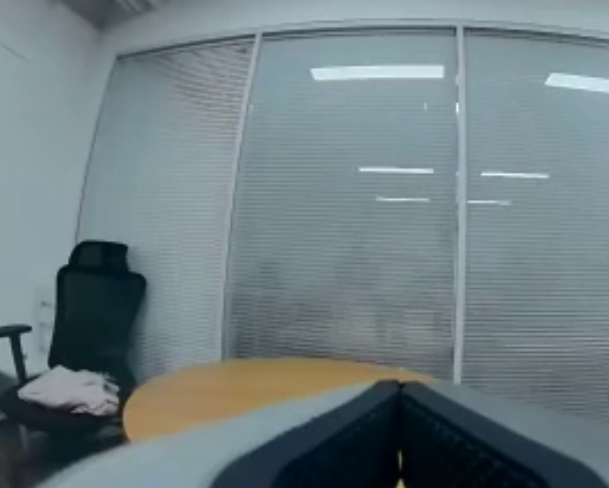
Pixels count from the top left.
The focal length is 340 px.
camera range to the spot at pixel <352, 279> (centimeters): 153
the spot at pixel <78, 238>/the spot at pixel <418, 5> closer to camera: spot at pixel <418, 5>
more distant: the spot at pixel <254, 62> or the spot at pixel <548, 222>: spot at pixel <254, 62>
